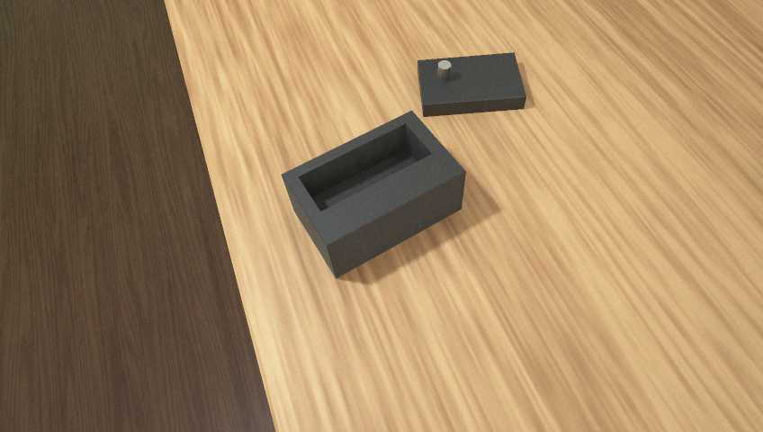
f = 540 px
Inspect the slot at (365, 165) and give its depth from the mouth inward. 22 mm
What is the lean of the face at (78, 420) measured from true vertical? 90 degrees
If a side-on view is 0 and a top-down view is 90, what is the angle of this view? 57 degrees
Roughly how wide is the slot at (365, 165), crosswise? 26 mm
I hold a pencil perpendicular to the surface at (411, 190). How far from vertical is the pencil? 0 degrees
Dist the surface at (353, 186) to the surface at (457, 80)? 106 mm
